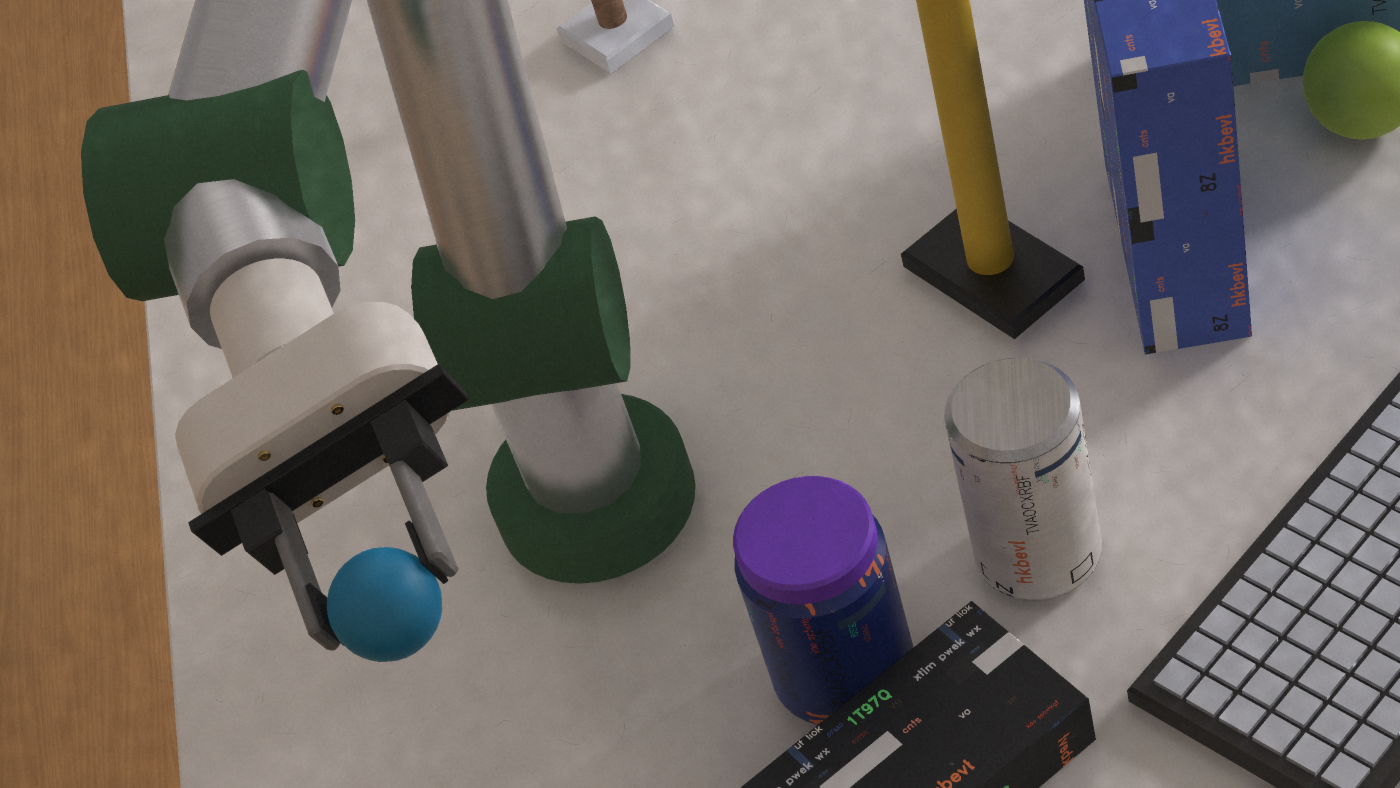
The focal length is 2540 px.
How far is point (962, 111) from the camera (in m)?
1.339
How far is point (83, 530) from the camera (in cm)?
270.8
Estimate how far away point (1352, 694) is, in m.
1.208
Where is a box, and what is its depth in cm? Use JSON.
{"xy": [1173, 166], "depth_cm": 128.4}
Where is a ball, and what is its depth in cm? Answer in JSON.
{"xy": [384, 604], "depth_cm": 92.6}
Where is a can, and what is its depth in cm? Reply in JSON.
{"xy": [1024, 477], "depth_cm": 122.1}
